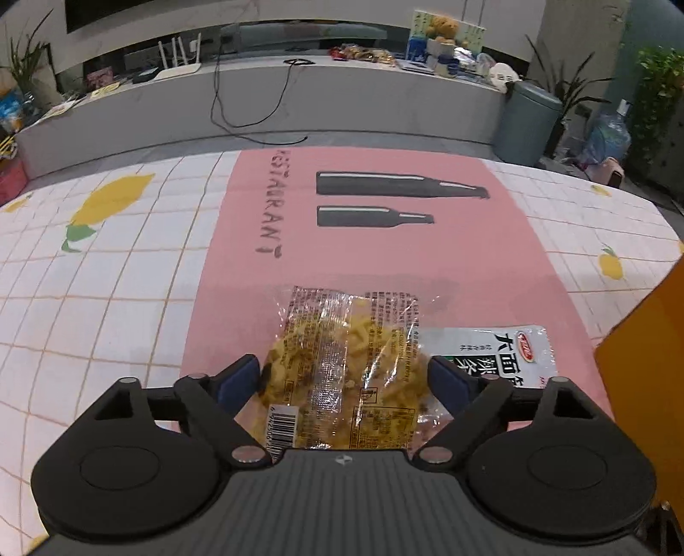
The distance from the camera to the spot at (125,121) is 99 centimetres.
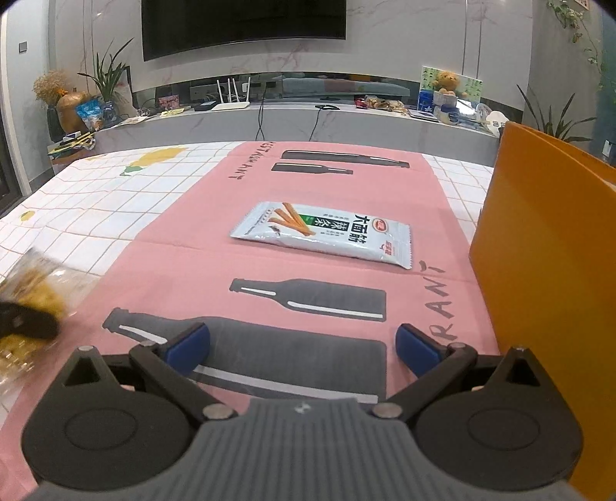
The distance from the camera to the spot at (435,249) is 22 centimetres.
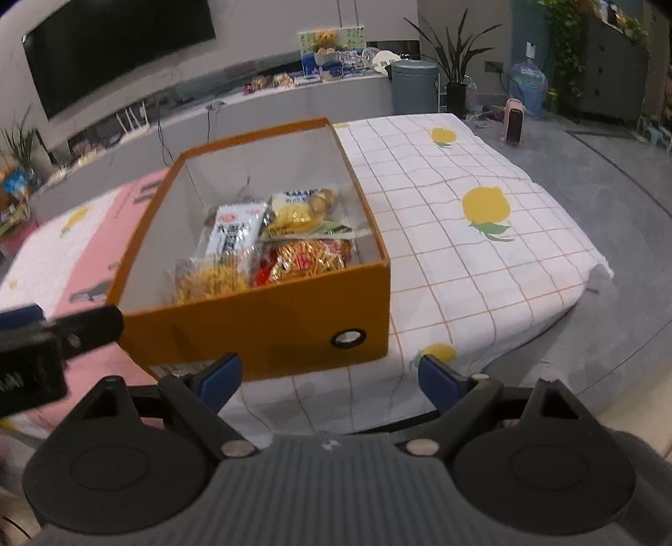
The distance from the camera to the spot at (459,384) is 10 centimetres.
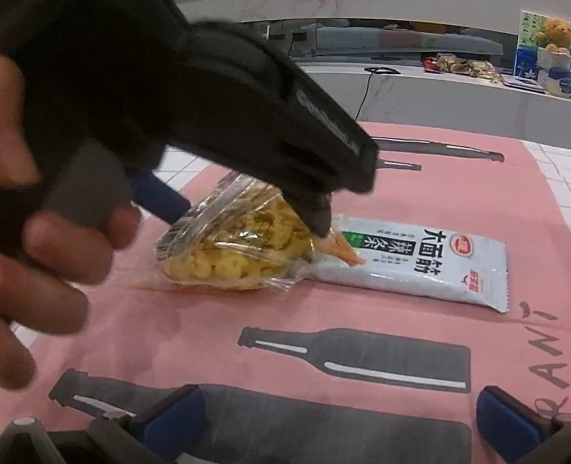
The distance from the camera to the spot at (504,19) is 132 centimetres.
